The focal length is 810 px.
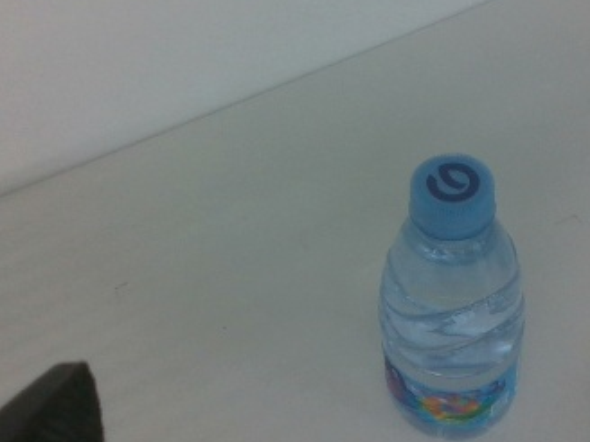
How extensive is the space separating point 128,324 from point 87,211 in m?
0.106

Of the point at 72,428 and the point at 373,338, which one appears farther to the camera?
the point at 373,338

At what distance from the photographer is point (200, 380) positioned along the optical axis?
1.502 ft

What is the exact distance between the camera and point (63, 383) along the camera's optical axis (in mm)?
108

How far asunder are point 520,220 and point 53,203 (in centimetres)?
31.5

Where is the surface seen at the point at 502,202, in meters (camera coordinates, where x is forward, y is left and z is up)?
(0.504, -0.130, 0.012)

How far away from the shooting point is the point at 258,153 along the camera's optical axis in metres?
0.572

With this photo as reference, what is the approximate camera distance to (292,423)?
43.0cm

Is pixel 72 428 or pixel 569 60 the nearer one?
pixel 72 428

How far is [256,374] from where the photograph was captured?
454mm

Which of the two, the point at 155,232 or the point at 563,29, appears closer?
the point at 155,232

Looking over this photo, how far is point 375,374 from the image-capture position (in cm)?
44.2

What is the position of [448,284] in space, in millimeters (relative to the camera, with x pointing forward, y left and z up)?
(326, -62, -26)

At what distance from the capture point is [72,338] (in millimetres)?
491

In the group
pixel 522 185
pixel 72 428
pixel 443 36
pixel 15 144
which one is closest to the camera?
pixel 72 428

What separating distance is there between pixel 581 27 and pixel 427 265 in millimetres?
361

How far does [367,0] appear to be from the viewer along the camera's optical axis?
597mm

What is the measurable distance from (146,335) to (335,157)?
17.5 centimetres

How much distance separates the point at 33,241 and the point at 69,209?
3.3 centimetres

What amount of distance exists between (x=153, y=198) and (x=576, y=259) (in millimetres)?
277

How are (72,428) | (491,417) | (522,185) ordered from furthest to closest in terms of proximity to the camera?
(522,185) > (491,417) > (72,428)

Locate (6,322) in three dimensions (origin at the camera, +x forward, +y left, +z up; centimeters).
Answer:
(50.8, 17.6, -6.2)

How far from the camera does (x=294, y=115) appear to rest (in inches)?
23.35
